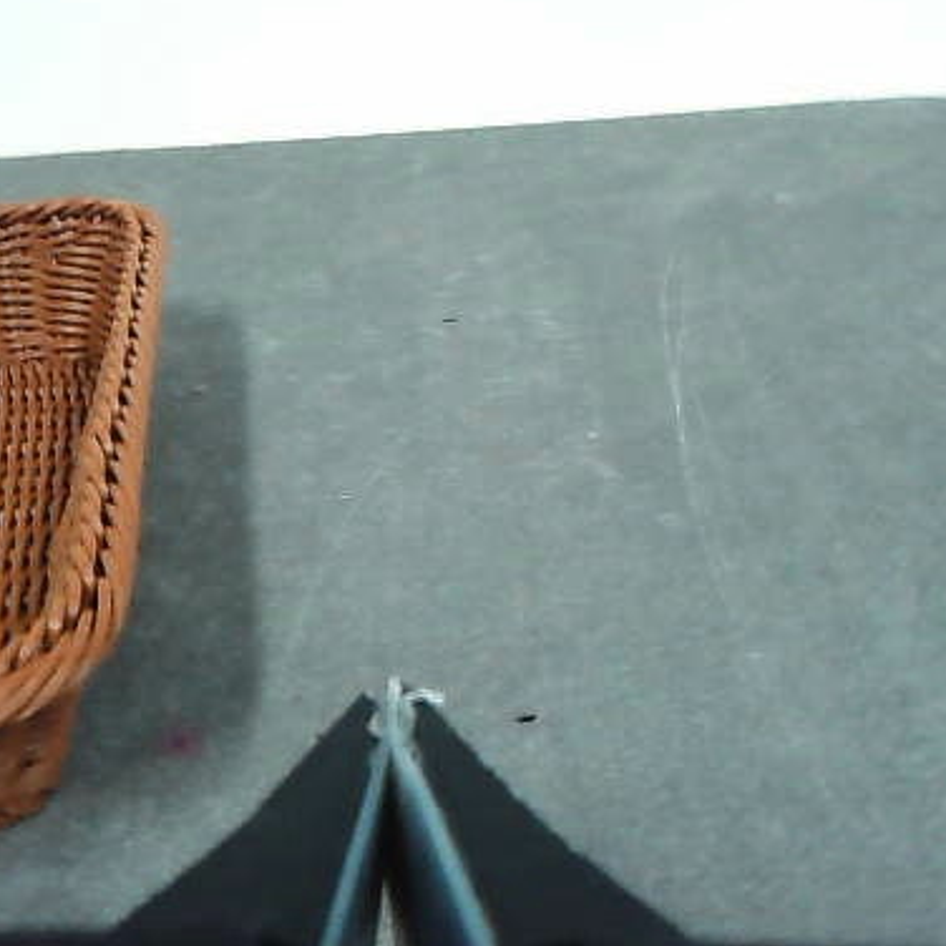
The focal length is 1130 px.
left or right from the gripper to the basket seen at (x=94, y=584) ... Left.
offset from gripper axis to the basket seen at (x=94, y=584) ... 6.6 cm left, 3.2 cm down.
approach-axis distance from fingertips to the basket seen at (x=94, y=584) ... 10.5 cm.
